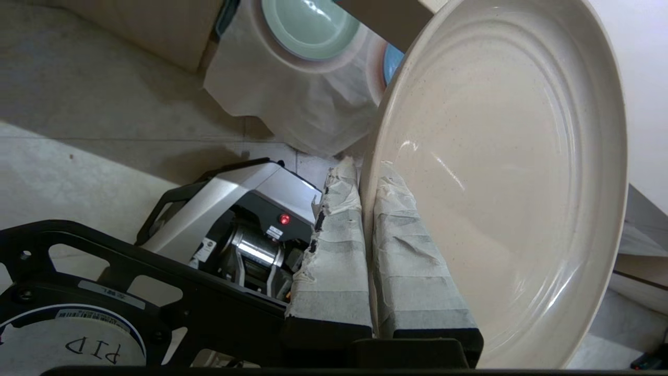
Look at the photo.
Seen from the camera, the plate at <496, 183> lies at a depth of 19 cm.
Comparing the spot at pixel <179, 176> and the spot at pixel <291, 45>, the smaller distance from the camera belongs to the spot at pixel <291, 45>.
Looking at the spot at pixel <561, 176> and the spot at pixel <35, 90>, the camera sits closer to the spot at pixel <561, 176>.
